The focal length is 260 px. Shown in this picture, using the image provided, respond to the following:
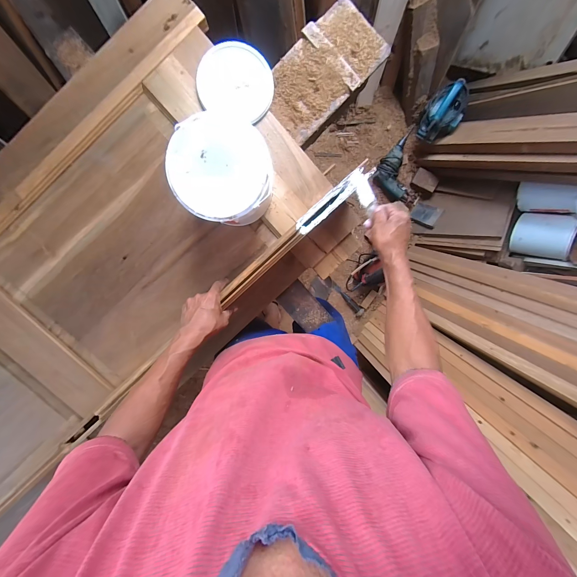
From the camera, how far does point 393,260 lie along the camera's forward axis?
0.475 metres

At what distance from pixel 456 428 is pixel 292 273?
0.489 metres

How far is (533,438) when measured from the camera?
696mm

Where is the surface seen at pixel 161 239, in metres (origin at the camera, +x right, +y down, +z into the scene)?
(-0.319, -0.122, 0.649)

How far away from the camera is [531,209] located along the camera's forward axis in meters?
1.026

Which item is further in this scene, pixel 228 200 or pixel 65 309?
pixel 65 309

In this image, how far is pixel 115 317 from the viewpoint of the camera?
25.97 inches

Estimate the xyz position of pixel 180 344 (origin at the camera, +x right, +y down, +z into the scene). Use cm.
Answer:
(-20.1, 10.5, 48.0)

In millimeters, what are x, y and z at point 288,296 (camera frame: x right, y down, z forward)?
(0, 22, 708)

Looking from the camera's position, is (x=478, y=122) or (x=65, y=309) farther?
(x=478, y=122)

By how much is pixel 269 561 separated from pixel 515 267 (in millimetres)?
1327

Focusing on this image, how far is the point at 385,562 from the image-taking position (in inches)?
6.42

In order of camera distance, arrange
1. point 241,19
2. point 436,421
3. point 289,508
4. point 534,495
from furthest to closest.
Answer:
point 241,19 > point 534,495 > point 436,421 > point 289,508

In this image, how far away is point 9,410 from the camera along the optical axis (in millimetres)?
664

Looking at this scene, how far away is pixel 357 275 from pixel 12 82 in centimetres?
133.4

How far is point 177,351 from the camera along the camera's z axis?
0.469m

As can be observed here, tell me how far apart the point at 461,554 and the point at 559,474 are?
78.6cm

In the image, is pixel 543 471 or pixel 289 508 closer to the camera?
pixel 289 508

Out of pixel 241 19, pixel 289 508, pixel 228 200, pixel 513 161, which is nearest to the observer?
pixel 289 508

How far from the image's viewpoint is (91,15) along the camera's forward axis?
0.679m

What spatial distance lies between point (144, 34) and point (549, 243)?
4.747ft

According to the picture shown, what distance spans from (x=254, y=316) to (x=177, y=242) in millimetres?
273

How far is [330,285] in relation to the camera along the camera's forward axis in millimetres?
1319
